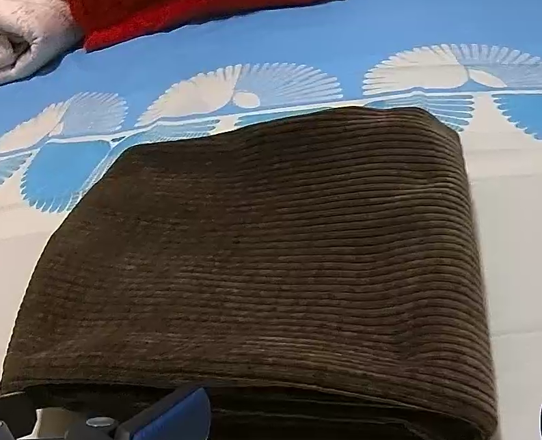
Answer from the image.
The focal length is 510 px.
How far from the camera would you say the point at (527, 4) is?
75.8 cm

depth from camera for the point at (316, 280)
30.5 cm

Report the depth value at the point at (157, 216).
38.5 cm

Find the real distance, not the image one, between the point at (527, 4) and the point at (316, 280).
73.9 cm

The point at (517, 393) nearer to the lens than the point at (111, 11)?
Yep

